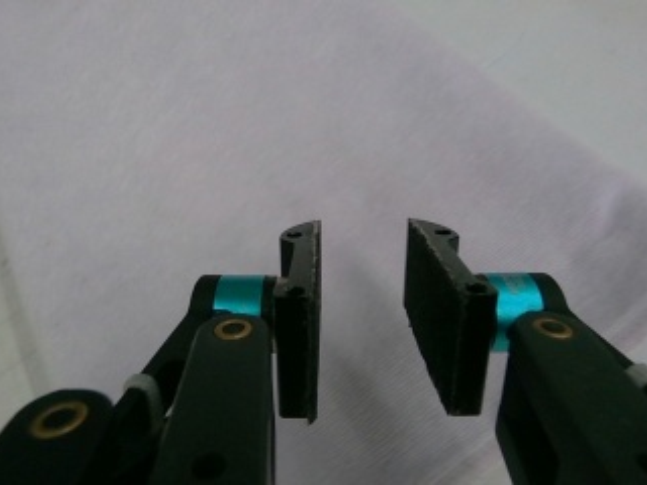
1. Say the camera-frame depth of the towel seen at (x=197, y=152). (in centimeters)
18.6 centimeters or so.
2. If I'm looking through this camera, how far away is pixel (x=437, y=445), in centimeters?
About 12.6 centimeters.
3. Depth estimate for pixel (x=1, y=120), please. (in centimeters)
Around 21.0 centimeters.
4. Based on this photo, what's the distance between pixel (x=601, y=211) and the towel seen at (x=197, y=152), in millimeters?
157 millimeters or so.
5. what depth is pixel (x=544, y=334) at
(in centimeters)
I'd estimate 6.8 centimeters.
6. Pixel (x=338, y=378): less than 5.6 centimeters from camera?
No
